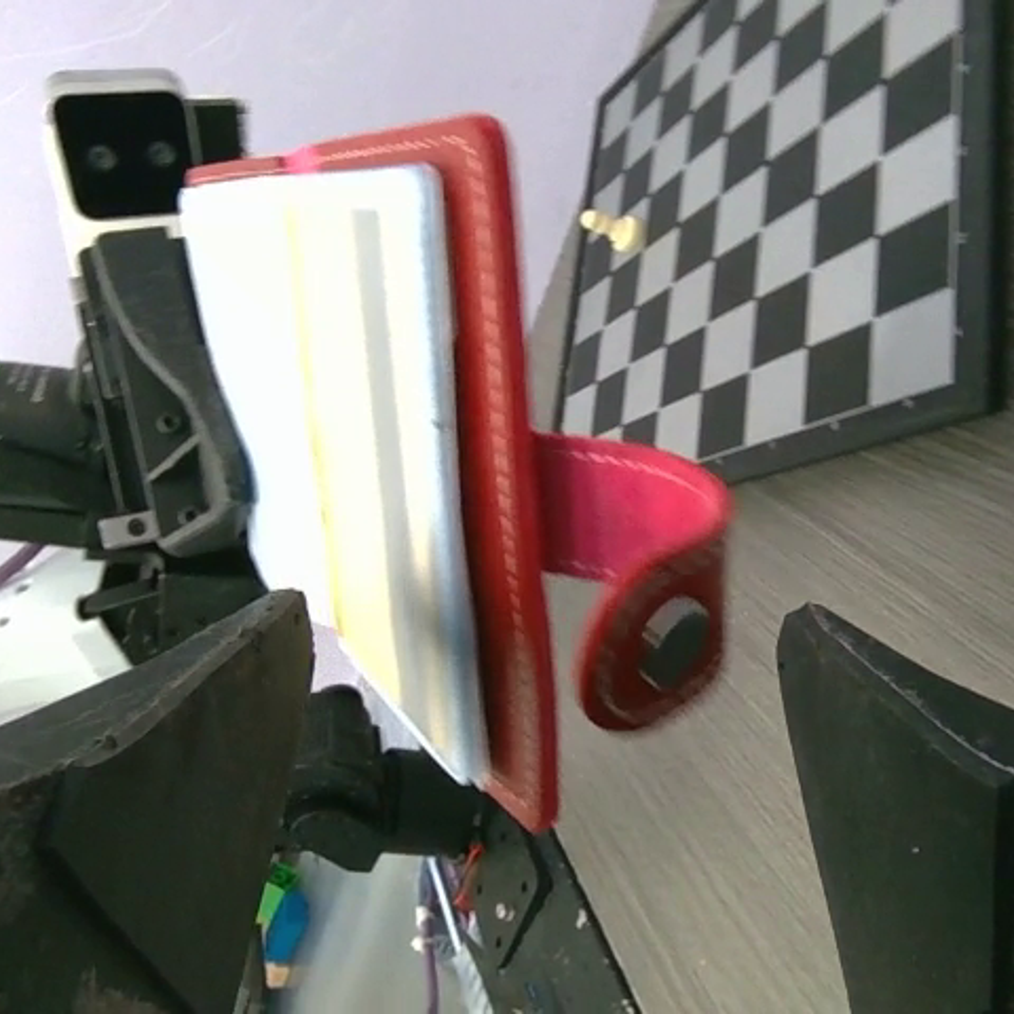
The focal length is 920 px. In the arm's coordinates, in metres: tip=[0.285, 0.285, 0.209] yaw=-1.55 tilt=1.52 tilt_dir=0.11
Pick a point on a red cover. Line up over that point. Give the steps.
Red cover: pixel (605, 512)
Going straight down, the gripper lands at: (544, 612)
Offset right in the image: about 0.033 m
Offset up in the image: about -0.002 m
Image right, in the arm's axes = (cos(yaw), sin(yaw)) = (cos(-1.55), sin(-1.55)) = (0.021, -1.000)
Image up, in the arm's axes = (-sin(yaw), cos(yaw)) = (1.000, 0.021)
Move = offset right * image right + offset up * image up = 0.033 * (0.021, -1.000) + (-0.002) * (1.000, 0.021) = (-0.001, -0.033) m
Target = tip + move = (0.285, 0.285) + (-0.001, -0.033) = (0.284, 0.252) m
Distance to move = sqrt((-0.001)^2 + (-0.033)^2) = 0.033 m
Lined up already (within 0.02 m)? 0.033 >= 0.02, so no
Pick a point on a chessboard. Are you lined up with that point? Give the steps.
Chessboard: pixel (784, 294)
Going straight down, the gripper lands at: (544, 612)
Offset right in the image: about -0.074 m, ignoring height (the point only appears right of the landing spot because of the viewpoint)
Offset up in the image: about 0.230 m
Image right, in the arm's axes = (cos(yaw), sin(yaw)) = (cos(-1.55), sin(-1.55)) = (0.021, -1.000)
Image up, in the arm's axes = (-sin(yaw), cos(yaw)) = (1.000, 0.021)
Move = offset right * image right + offset up * image up = -0.074 * (0.021, -1.000) + 0.230 * (1.000, 0.021) = (0.228, 0.079) m
Target = tip + move = (0.285, 0.285) + (0.228, 0.079) = (0.513, 0.364) m
Distance to move = sqrt(0.228^2 + 0.079^2) = 0.241 m
Lined up (within 0.02 m)? 0.241 >= 0.02, so no
